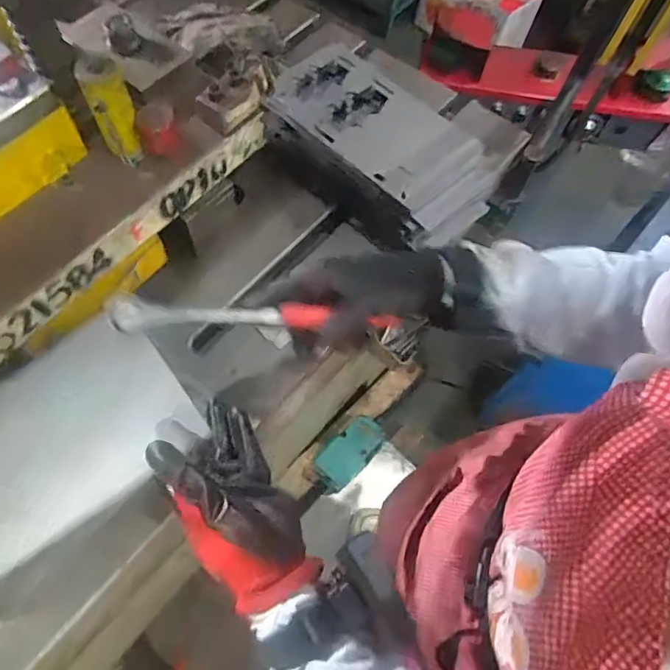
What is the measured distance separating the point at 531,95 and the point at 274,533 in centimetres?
117.0

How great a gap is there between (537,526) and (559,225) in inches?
58.23

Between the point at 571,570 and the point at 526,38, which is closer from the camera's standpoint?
the point at 571,570

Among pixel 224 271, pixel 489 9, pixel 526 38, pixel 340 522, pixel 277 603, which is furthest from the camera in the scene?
pixel 526 38

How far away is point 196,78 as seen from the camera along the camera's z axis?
57.1cm

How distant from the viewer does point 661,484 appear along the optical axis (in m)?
0.214

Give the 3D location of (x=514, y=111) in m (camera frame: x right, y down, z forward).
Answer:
(0.422, -0.533, 1.213)

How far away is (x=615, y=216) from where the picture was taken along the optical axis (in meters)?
1.514

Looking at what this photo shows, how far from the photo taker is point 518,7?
2231 millimetres

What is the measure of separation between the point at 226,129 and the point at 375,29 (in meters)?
2.163

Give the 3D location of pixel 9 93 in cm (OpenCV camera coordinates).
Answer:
(-30.3, -22.5, 43.9)

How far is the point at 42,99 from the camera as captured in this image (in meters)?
0.452

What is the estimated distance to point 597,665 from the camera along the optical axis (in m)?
0.199

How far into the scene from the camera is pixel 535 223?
1.547 metres

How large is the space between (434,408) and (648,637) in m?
1.269

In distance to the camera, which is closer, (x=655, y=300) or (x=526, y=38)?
(x=655, y=300)

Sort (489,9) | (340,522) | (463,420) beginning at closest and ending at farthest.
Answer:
1. (340,522)
2. (463,420)
3. (489,9)

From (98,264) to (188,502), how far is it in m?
0.292

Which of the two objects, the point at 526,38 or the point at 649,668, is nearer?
the point at 649,668

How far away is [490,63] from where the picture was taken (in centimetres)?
108.8

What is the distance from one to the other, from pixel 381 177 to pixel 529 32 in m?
2.349

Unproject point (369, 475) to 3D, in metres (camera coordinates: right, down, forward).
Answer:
(0.087, 0.367, 1.346)

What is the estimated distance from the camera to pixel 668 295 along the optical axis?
332 mm
